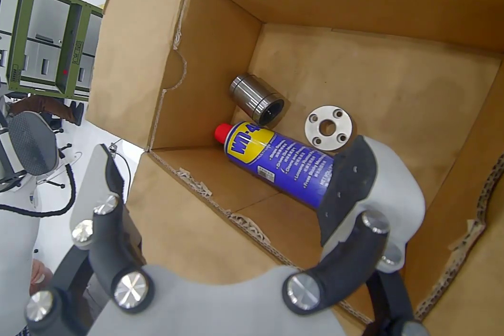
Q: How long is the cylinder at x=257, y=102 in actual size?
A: 9.2 centimeters
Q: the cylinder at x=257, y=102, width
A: 5.0 centimeters
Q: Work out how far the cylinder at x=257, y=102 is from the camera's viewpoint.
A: 31.2 centimeters
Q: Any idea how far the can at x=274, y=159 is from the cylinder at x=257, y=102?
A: 8.4 centimeters
